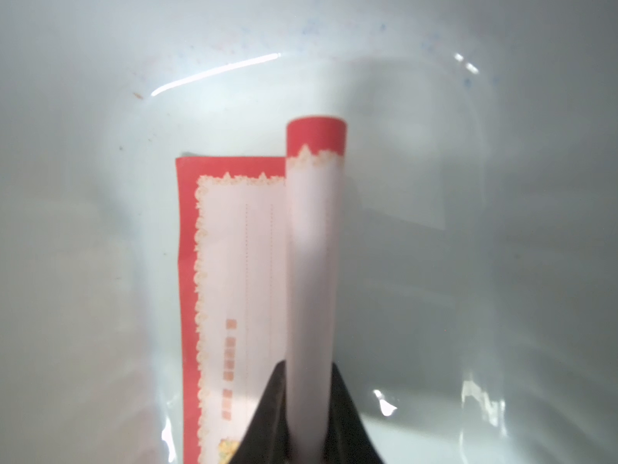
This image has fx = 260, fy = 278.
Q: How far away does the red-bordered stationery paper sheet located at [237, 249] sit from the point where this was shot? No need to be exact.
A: 0.10 m.
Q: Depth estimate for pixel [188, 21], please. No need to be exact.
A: 0.09 m.
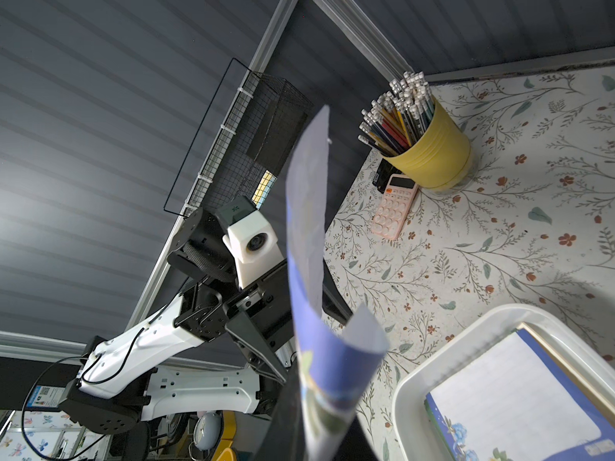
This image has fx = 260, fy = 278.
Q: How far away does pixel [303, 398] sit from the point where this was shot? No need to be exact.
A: 0.07 m.
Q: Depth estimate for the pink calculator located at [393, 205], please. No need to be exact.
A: 0.58 m.
